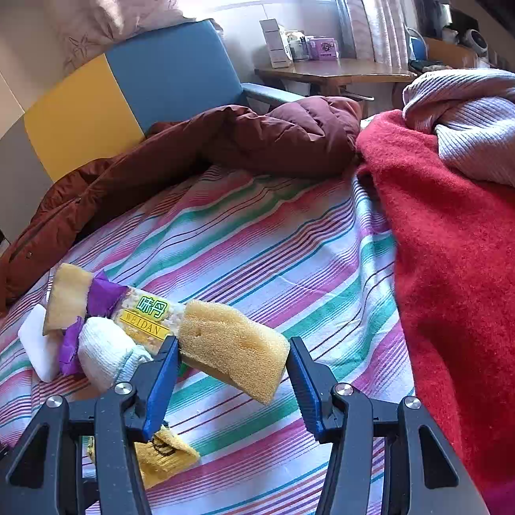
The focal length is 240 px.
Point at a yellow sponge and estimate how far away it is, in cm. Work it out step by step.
Position in the image: (243, 353)
Endpoints: (216, 377), (247, 317)
Apparent span = sqrt((247 - 216)^2 + (377 - 317)^2) = 68 px
Real span ≈ 3.0 cm
Depth = focal length * real span / apparent span = 240 * 3.0 / 68 = 10.6 cm
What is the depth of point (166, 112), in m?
0.645
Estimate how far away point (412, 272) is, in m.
0.139
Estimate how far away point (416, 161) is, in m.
0.149
